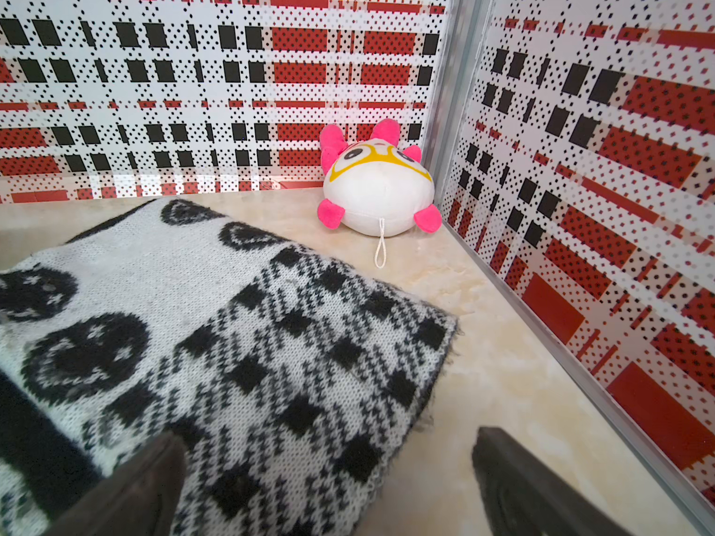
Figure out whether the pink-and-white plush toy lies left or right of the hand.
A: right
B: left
A

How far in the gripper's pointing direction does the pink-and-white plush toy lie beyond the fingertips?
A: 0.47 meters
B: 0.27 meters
B

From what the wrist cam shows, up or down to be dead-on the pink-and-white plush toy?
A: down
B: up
B

